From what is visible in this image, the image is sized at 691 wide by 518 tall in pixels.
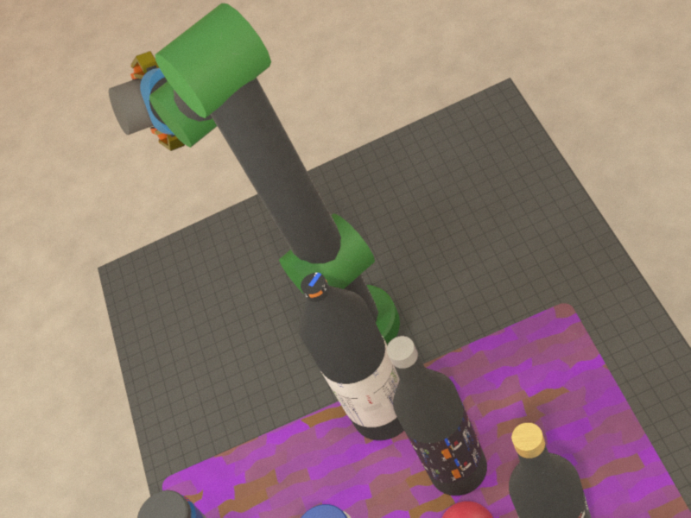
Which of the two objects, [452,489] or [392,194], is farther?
[392,194]

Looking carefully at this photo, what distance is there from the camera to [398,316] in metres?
1.583

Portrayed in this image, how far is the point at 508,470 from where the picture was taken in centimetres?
140.5

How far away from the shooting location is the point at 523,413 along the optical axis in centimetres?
144.6

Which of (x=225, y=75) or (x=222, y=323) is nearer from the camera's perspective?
(x=225, y=75)

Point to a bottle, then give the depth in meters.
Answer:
(544,480), 1.134 meters

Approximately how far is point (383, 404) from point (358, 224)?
0.384m

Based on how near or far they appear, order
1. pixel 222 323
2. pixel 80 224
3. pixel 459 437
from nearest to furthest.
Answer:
pixel 459 437
pixel 222 323
pixel 80 224

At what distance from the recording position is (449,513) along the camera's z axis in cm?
132.7

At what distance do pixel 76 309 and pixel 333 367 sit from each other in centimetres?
175.6

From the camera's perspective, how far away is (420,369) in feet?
3.990

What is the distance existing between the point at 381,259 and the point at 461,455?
1.362ft

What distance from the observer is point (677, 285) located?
8.095 feet

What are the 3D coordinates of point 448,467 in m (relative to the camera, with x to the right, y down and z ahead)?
(0.124, 0.251, 1.340)

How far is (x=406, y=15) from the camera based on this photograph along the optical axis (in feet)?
10.648

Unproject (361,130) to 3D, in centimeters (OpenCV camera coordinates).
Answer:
(4.3, -34.8, 302.5)

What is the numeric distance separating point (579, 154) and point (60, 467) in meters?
1.472

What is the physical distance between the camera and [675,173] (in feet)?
8.679
